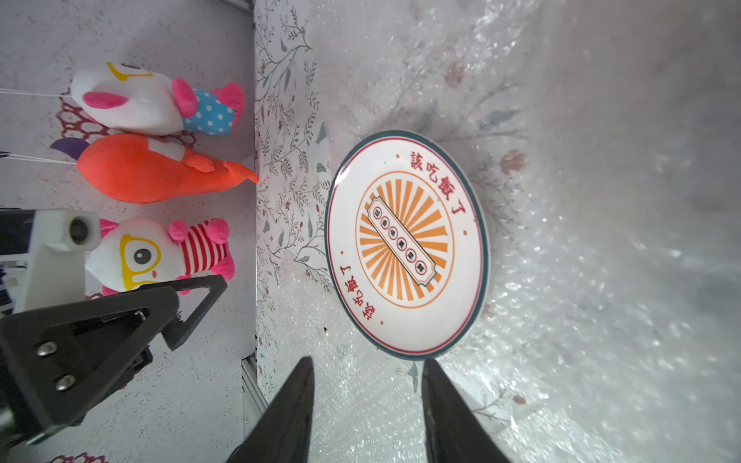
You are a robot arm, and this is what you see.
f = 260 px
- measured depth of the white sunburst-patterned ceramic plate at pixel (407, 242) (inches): 9.0
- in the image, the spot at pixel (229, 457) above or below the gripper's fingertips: below
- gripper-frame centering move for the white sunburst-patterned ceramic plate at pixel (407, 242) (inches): right by 1.3; down by 1.0
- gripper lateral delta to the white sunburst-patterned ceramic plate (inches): right by 1.3
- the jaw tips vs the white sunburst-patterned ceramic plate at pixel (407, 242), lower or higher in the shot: lower
